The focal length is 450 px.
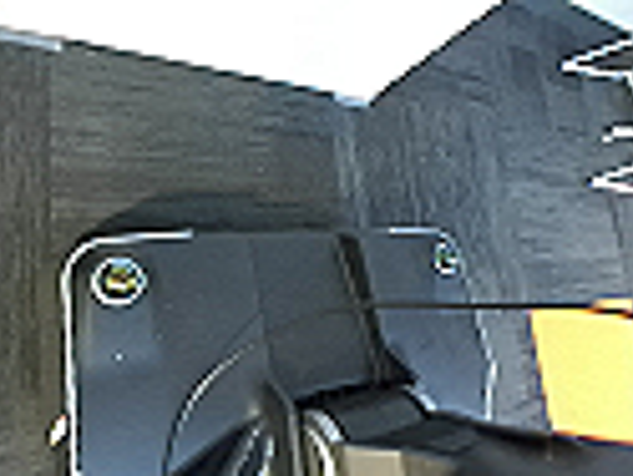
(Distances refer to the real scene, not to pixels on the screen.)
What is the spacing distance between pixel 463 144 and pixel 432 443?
1.070 m

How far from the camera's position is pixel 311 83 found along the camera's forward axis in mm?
1081

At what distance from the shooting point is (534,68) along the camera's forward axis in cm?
167.1

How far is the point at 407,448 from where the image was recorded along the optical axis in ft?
1.442

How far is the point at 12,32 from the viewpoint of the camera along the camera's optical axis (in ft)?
2.535

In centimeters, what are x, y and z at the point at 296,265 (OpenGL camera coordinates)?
(-3.1, -4.3, -70.1)

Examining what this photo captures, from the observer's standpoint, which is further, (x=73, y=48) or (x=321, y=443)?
(x=73, y=48)

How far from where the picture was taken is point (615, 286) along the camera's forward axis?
164.7 centimetres

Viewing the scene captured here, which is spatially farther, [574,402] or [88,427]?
[574,402]

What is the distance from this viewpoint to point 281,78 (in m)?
1.045

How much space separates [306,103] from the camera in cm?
107.4

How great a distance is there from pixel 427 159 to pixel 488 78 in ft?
1.540

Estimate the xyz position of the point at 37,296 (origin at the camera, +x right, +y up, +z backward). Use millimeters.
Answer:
(-434, -91, -710)

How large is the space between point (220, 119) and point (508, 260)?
0.930 meters

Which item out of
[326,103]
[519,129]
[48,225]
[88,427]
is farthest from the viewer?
[519,129]

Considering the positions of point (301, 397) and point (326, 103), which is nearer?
point (301, 397)

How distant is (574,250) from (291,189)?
1.108 meters

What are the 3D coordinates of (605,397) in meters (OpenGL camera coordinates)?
(0.929, -0.514, -1.425)

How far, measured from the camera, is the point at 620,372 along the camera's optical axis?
1.498m

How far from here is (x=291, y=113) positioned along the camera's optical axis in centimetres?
104.4

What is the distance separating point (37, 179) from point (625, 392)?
69.90 inches

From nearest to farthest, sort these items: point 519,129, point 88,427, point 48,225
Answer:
1. point 88,427
2. point 48,225
3. point 519,129

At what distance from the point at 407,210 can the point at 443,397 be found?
1.877 feet
